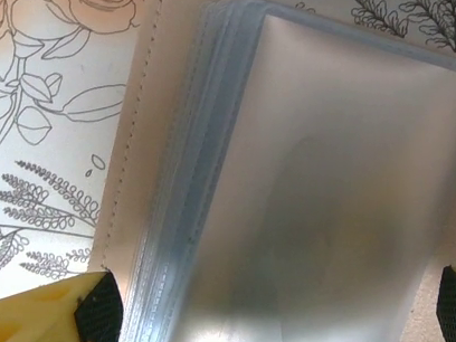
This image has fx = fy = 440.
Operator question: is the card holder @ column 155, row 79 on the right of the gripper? no
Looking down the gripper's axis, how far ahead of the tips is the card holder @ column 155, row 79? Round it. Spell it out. four centimetres
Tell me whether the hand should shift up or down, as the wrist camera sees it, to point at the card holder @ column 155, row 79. up
